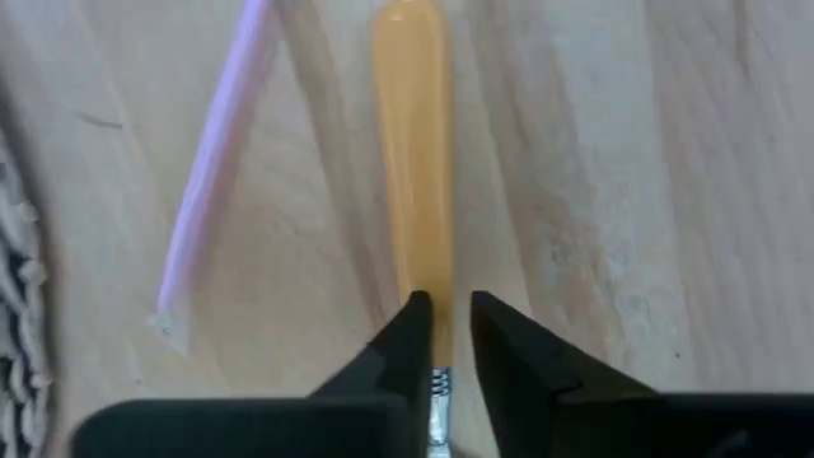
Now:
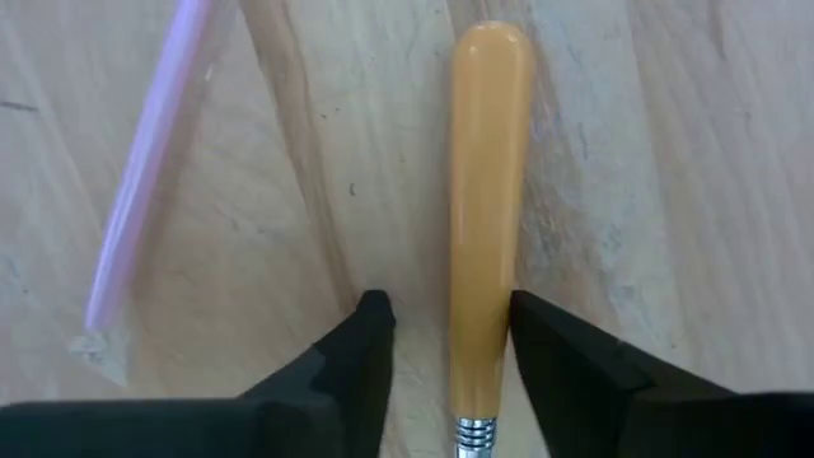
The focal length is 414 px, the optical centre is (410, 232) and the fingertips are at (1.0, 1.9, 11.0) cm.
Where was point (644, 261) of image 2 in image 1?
[650, 274]
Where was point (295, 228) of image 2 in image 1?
[327, 230]
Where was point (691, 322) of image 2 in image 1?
[698, 334]
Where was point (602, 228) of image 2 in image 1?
[611, 241]
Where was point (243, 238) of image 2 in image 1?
[283, 238]
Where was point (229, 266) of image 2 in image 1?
[272, 261]
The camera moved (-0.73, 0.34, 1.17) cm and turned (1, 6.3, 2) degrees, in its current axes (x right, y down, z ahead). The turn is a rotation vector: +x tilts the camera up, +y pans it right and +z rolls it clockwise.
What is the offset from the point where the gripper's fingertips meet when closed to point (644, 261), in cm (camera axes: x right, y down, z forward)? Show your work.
Same point in image 1: (650, 274)
Lens distortion: small
Without the rotation = (650, 274) rotated by (-1, -6.3, -2) degrees = (594, 272)
Disparity in x = 594 - 644 = -50 px
Pixels from centre = 594 - 410 = 184 px
Depth = (focal length * move right - pixels from centre * move ahead) / disparity = (414 * (-0.73) - 184 * 1.17) / (-50) = (-302.22 - 215.28) / (-50) = -517.5 / (-50) = 10.3 cm
Right of the camera = (x - centre x) * depth / focal length = (644 - 410) * 10.3 / 414 = 5.8 cm
Down from the camera = (y - centre y) * depth / focal length = (261 - 232) * 10.3 / 414 = 0.7 cm
From the fingertips = (right, down, depth) - fingertips = (5.8, 0.7, 10.3) - (1.0, 1.9, 11.0) = (4.8, -1.2, -0.7) cm
Between the fingers? maybe
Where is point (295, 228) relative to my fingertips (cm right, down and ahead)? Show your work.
Same point in image 1: (327, 230)
Lens distortion: small
Without the rotation = (327, 230) rotated by (-1, -6.3, -2) degrees = (278, 241)
Disparity in x = 278 - 295 = -17 px
Pixels from centre = 278 - 410 = -132 px
Depth = (focal length * move right - pixels from centre * move ahead) / disparity = (414 * (-0.73) - (-132) * 1.17) / (-17) = (-302.22 - (-154.44)) / (-17) = -147.78 / (-17) = 8.7 cm
Right of the camera = (x - centre x) * depth / focal length = (295 - 410) * 8.7 / 414 = -2.4 cm
Down from the camera = (y - centre y) * depth / focal length = (228 - 232) * 8.7 / 414 = -0.1 cm
From the fingertips = (right, down, depth) - fingertips = (-2.4, -0.1, 8.7) - (1.0, 1.9, 11.0) = (-3.4, -2.0, -2.3) cm
Between the fingers? no
